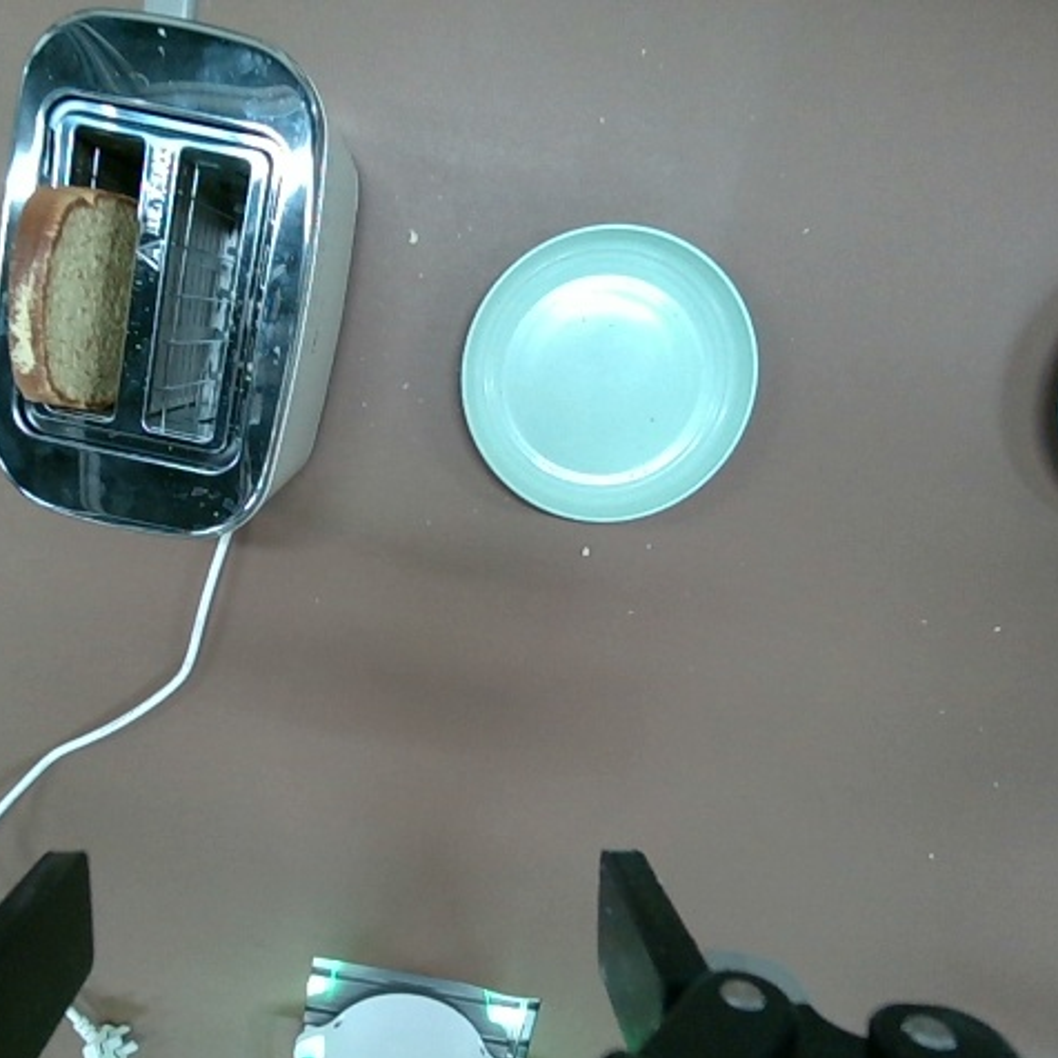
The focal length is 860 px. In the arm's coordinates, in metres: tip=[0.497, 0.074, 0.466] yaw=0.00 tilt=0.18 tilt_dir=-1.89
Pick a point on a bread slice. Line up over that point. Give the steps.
Bread slice: pixel (76, 234)
Where the gripper would land: (426, 457)
Gap right in the picture ≈ -0.153 m
Gap up in the picture ≈ 0.139 m
Picture right, in the arm's axes = (cos(yaw), sin(yaw)) = (cos(0.00), sin(0.00)) = (1.000, 0.000)
Picture up, in the arm's axes = (-sin(yaw), cos(yaw)) = (0.000, 1.000)
Move = gap right × picture right + gap up × picture up = -0.153 × (1.000, 0.000) + 0.139 × (0.000, 1.000) = (-0.153, 0.139) m
Goal = tip + move = (0.497, 0.074) + (-0.153, 0.139) = (0.344, 0.213) m
Length of the move = √((-0.153)² + 0.139²) = 0.207 m
Already lined up (within 0.02 m)? 0.207 ≥ 0.02, so no
